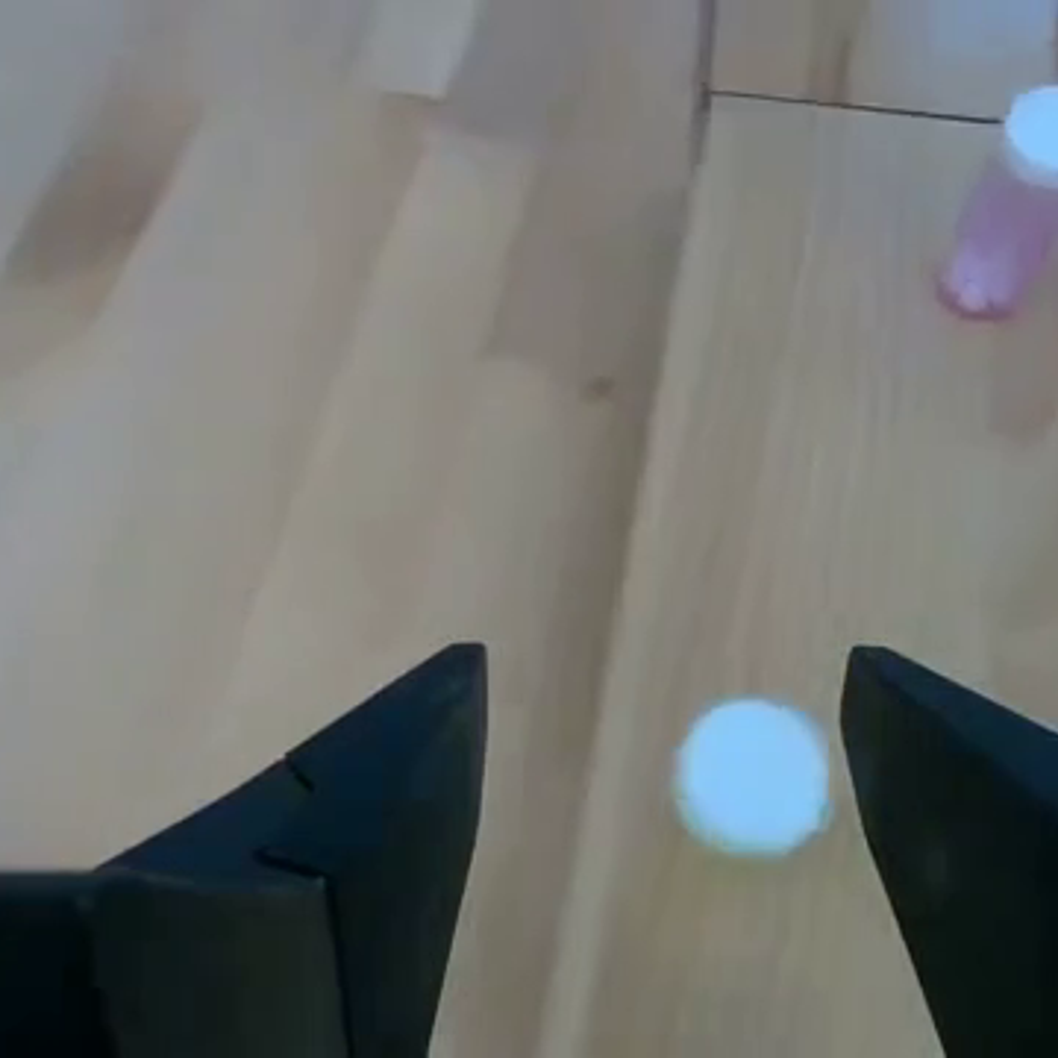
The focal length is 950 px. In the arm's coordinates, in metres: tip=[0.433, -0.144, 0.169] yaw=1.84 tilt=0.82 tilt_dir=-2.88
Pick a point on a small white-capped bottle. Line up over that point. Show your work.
Small white-capped bottle: at (750, 777)
Going straight down, the gripper lands at: (619, 866)
Gap right in the picture ≈ 0.020 m
Gap up in the picture ≈ 0.006 m
Picture right, in the arm's axes = (cos(yaw), sin(yaw)) = (cos(1.84), sin(1.84)) = (-0.266, 0.964)
Picture up, in the arm's axes = (-sin(yaw), cos(yaw)) = (-0.964, -0.266)
Move = gap right · picture right + gap up · picture up = 0.020 · (-0.266, 0.964) + 0.006 · (-0.964, -0.266) = (-0.011, 0.018) m
New position = tip + move = (0.433, -0.144) + (-0.011, 0.018) = (0.422, -0.126) m
Length of the move = √((-0.011)² + 0.018²) = 0.021 m
Lined up to begin with (within 0.02 m)? 0.021 ≥ 0.02, so no
